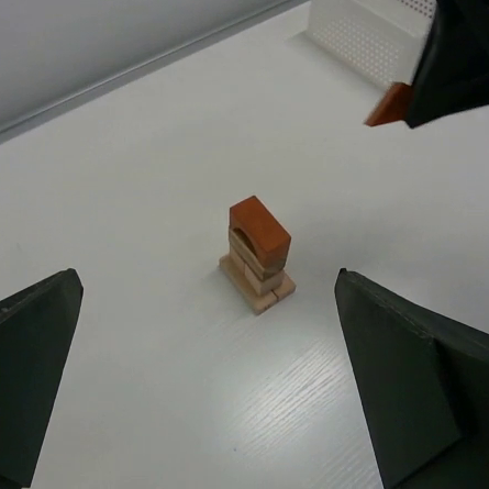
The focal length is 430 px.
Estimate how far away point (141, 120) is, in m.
0.628
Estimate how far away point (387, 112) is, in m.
0.340
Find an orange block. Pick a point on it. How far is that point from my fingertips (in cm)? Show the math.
Where the fingertips would meet: pixel (205, 279), depth ≈ 14.9 cm
Orange block: pixel (254, 222), depth ≈ 40.0 cm
Ahead = object depth - fingertip depth = 40.0 - 14.9 = 25.1 cm
Right of the fingertips ≈ 3.4 cm
Down from the fingertips ≈ -2.2 cm
Total distance = √(ahead² + right² + down²) = √(25.1² + 3.4² + (-2.2)²) = 25.4 cm
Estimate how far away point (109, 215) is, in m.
0.534
